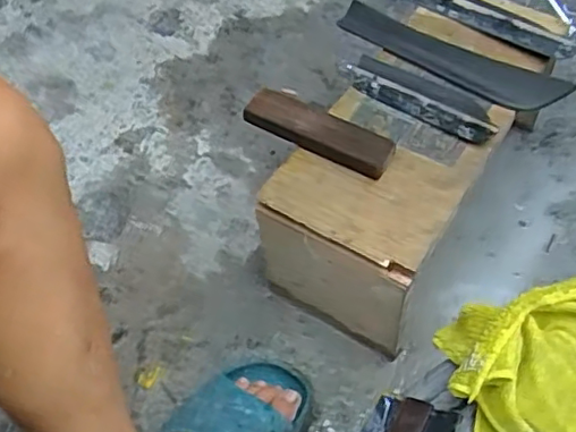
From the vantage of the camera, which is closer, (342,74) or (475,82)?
(475,82)

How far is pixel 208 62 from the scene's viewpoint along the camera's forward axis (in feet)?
3.483

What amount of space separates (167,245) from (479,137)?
41.7 centimetres

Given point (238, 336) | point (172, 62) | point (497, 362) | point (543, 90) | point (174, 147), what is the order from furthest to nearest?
point (172, 62), point (174, 147), point (238, 336), point (543, 90), point (497, 362)

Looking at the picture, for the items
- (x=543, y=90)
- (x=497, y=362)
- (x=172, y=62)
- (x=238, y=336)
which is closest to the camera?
(x=497, y=362)

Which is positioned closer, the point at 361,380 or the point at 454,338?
the point at 454,338

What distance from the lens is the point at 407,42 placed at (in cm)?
75.0

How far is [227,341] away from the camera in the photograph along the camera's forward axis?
2.534 ft

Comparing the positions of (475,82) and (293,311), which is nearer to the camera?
(475,82)

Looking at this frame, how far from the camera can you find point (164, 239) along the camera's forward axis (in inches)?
34.09

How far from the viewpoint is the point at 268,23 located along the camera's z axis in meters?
1.092

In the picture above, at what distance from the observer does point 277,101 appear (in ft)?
2.295

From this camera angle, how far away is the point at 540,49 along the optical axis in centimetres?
72.4

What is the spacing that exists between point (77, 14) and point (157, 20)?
134mm

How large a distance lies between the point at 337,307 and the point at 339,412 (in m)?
0.112

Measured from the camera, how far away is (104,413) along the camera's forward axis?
0.527m

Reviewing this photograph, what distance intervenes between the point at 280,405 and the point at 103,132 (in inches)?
19.51

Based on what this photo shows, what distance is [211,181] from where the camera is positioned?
35.81 inches

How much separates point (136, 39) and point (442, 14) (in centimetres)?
52.7

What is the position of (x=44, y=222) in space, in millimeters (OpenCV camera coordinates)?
(-156, 4, 446)

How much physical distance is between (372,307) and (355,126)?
0.613 feet

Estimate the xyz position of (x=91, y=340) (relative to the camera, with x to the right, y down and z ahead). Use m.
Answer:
(-0.144, 0.092, 0.503)

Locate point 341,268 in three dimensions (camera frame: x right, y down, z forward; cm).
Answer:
(5.4, 5.2, 64.9)
